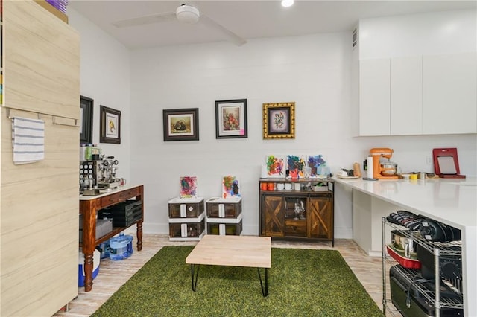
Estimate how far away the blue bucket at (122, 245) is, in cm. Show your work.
Edges: (121, 233), (121, 260)
Physical size ≈ 32.5 cm
Size in pixels = 260 - 233 = 27 px
Focal length ≈ 220 px
Depth = focal length * physical size / size in pixels = 220 * 32.5 / 27 = 264.8 cm
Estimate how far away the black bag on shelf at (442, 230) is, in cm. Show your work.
Edges: (419, 225), (460, 240)
Physical size ≈ 27.3 cm
Size in pixels = sqrt((460 - 419)^2 + (240 - 225)^2) = 44 px
Depth = focal length * physical size / size in pixels = 220 * 27.3 / 44 = 136.5 cm
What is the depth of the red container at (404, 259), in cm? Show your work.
Edges: (386, 250), (420, 267)
Physical size ≈ 26.1 cm
Size in pixels = sqrt((420 - 386)^2 + (267 - 250)^2) = 38 px
Depth = focal length * physical size / size in pixels = 220 * 26.1 / 38 = 151.1 cm
